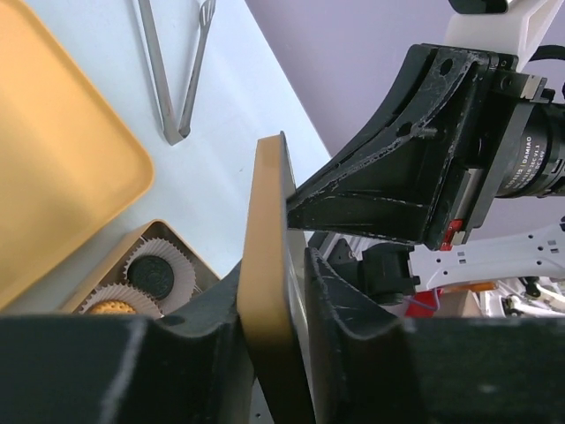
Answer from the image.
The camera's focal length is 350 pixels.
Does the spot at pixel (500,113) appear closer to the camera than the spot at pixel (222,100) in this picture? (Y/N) Y
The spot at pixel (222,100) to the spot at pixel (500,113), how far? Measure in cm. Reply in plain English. Looks like 41.8 cm.
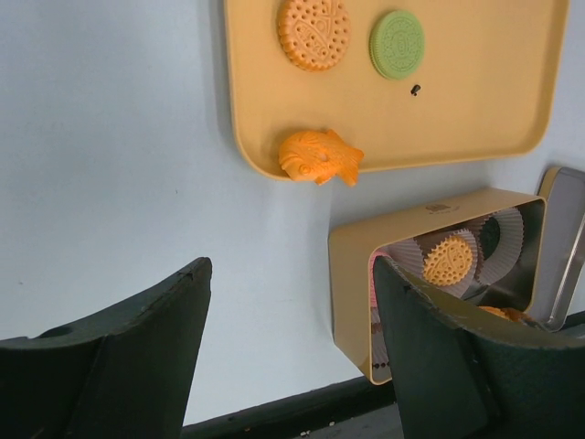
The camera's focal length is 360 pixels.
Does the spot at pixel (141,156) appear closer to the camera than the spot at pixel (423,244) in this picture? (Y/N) Y
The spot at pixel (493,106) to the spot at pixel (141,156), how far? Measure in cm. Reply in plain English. Looks like 29.2 cm.
